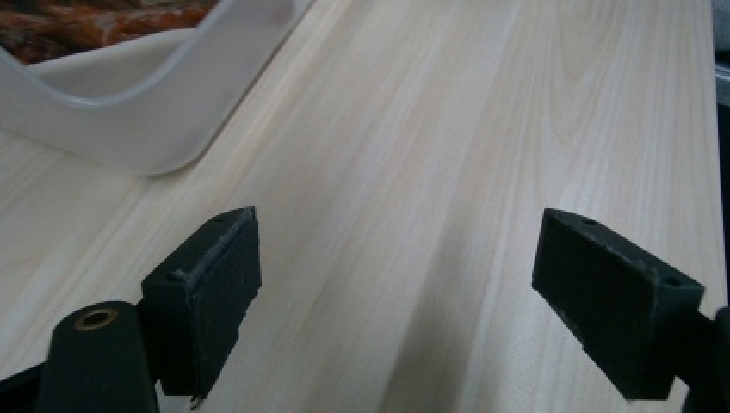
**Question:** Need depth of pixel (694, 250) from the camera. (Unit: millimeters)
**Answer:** The camera is 148 mm from pixel (694, 250).

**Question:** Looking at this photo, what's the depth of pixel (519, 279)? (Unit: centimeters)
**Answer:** 14.0 cm, roughly.

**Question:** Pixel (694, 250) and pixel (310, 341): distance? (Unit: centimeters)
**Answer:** Around 15.4 cm, point to point.

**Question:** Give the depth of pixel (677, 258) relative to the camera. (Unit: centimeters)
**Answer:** Estimated at 14.6 cm.

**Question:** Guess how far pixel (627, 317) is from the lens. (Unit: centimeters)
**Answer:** It's roughly 6.6 cm from the lens.

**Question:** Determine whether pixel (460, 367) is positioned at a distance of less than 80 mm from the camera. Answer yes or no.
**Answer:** No

